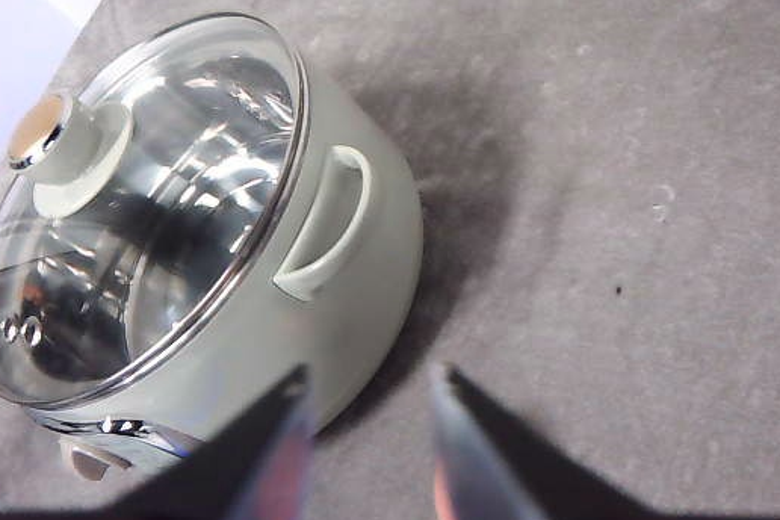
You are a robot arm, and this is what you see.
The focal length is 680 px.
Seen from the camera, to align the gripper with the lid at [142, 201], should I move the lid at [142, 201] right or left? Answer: Right
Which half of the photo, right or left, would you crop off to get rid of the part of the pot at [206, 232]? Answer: Left
